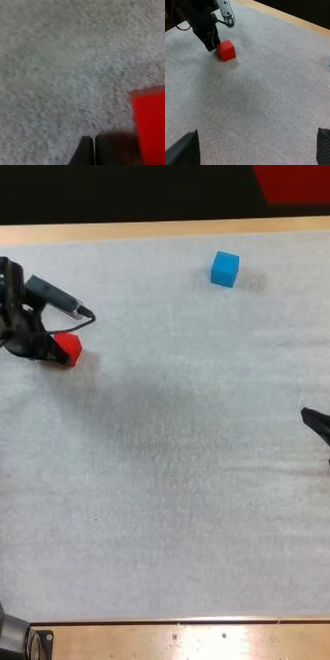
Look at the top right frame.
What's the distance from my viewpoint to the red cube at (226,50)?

57.5 centimetres

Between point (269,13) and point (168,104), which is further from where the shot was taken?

Point (269,13)

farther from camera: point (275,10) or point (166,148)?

Point (275,10)

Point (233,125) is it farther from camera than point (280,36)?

No

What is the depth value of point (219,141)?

44.8 centimetres

